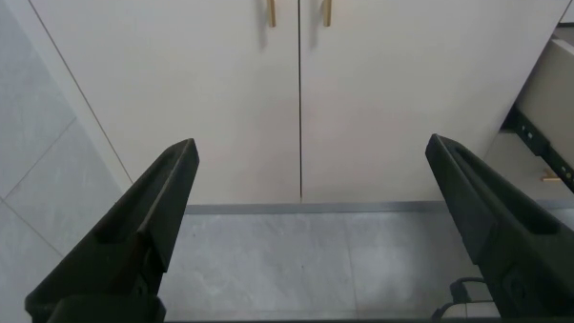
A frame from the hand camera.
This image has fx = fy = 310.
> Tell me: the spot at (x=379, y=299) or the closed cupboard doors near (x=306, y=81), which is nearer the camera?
the closed cupboard doors near (x=306, y=81)
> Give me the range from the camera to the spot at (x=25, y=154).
50.0 cm
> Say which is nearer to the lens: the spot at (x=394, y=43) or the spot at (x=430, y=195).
the spot at (x=394, y=43)
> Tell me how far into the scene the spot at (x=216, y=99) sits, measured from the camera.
58.6 cm
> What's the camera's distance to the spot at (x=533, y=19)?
47.1 cm
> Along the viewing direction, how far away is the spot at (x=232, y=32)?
49.4 cm
